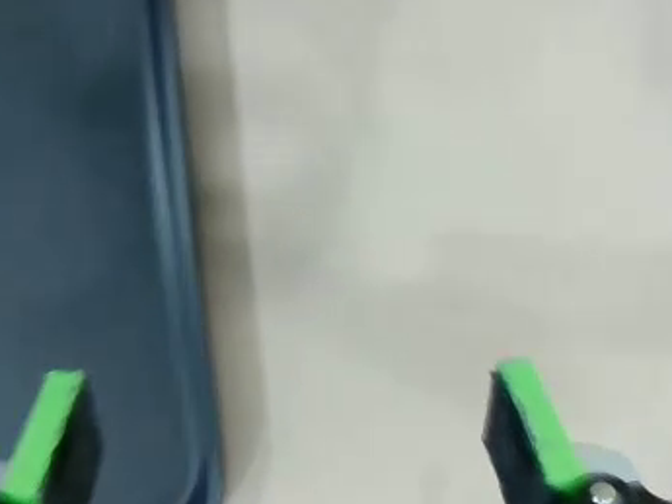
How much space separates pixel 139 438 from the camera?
0.816ft

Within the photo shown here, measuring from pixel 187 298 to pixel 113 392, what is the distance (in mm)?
55

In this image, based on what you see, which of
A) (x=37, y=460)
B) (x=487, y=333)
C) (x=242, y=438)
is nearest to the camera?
(x=37, y=460)

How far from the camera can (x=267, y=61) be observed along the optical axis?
21.2 cm

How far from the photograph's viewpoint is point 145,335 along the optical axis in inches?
9.40

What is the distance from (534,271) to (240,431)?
0.11 metres

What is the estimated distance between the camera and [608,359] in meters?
0.21

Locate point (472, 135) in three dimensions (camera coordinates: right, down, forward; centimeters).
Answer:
(4.1, -3.4, 20.4)

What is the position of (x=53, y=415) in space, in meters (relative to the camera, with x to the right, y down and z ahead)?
(-0.050, 0.030, 0.117)

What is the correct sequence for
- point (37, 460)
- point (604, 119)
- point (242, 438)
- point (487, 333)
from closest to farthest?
point (37, 460), point (604, 119), point (487, 333), point (242, 438)

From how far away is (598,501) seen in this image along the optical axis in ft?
0.32

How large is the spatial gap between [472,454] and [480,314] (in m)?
0.05

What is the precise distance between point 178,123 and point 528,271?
4.55 inches

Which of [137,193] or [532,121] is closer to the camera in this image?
[532,121]

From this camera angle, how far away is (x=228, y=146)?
0.726ft

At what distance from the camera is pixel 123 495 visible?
257mm

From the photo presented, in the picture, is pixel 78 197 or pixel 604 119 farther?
pixel 78 197

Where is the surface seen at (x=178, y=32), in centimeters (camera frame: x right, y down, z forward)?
(-5.1, -7.1, 21.6)

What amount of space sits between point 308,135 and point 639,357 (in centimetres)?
12.6

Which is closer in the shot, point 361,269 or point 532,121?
point 532,121

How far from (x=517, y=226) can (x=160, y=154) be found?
11.5 cm

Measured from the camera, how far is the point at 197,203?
22.7 cm

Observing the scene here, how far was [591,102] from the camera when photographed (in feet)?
0.64
